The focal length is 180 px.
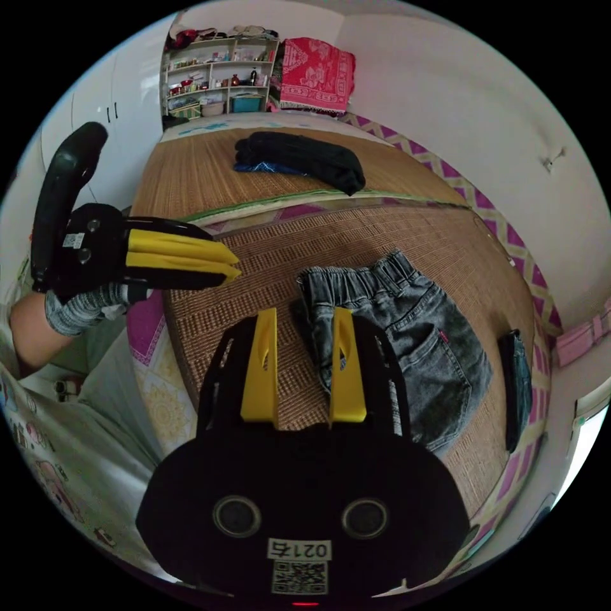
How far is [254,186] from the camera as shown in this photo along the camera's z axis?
40.6 cm

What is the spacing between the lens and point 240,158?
432 mm

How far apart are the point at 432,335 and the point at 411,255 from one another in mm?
232

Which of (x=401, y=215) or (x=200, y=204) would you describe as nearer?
(x=200, y=204)

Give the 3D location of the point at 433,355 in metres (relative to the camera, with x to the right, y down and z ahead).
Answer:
(0.245, 0.087, 0.296)

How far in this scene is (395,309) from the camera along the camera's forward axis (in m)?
0.310

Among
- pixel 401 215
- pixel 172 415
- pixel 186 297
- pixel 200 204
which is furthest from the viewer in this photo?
pixel 401 215

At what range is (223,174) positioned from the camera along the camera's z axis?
0.426 meters

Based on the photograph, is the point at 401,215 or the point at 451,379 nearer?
the point at 451,379

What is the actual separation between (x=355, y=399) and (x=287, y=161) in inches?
23.97

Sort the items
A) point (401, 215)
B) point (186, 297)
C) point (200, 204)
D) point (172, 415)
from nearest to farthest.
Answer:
point (172, 415)
point (186, 297)
point (200, 204)
point (401, 215)

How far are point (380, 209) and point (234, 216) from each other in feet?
1.420

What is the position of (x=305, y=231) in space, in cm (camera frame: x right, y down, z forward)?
(-0.3, -17.2, 37.0)

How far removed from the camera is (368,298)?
0.306m

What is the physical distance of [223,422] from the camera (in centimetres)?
5.5

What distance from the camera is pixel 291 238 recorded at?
352 mm

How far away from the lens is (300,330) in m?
0.277

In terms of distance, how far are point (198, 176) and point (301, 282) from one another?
1.714 feet

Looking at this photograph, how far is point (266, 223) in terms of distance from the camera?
0.363 meters

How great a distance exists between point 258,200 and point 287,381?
1.291 feet

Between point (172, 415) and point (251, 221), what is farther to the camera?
point (251, 221)

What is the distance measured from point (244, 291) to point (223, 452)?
26.9 cm

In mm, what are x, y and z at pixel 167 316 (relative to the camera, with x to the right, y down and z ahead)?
(-231, 10, 247)
